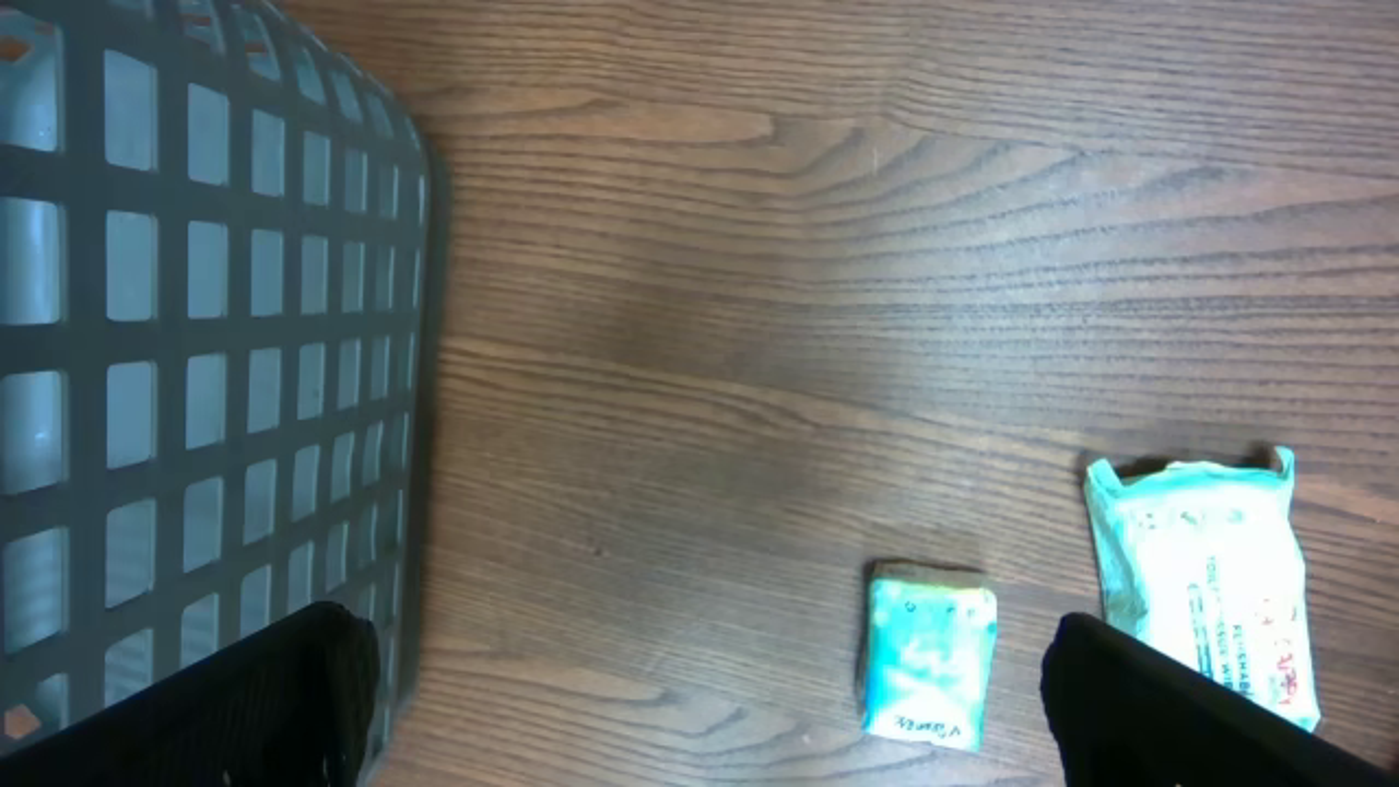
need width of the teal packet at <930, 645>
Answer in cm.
5.2cm
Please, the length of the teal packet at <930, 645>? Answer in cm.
7.6cm
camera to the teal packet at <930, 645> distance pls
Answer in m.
0.306m
